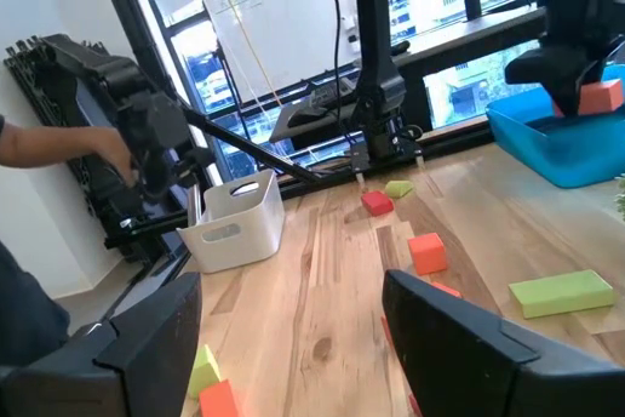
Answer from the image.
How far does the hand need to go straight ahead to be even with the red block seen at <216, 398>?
15.9 centimetres
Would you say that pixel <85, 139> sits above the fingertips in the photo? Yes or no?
yes
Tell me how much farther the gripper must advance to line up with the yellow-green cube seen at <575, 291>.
16.4 centimetres
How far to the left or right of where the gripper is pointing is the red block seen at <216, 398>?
left 4.8 centimetres
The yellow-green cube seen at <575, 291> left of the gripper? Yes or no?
no
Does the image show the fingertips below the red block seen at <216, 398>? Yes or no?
no
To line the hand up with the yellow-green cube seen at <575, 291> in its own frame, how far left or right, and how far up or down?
right 23.0 centimetres, down 10.1 centimetres
